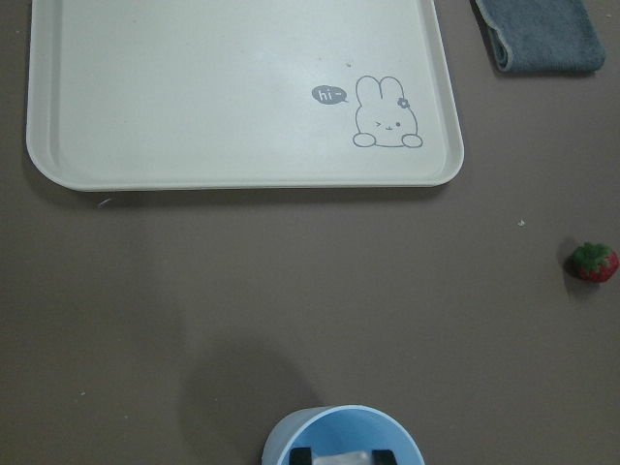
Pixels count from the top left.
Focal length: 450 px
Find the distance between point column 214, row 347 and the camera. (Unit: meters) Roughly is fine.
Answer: 0.28 m
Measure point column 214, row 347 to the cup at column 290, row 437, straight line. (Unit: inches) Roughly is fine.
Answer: 4 in
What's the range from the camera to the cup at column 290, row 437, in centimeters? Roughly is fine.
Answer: 20 cm
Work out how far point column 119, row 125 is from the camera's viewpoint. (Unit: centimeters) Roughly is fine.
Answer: 30 cm
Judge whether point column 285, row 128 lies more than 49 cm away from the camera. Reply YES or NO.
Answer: NO
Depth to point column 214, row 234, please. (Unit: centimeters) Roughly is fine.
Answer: 30 cm
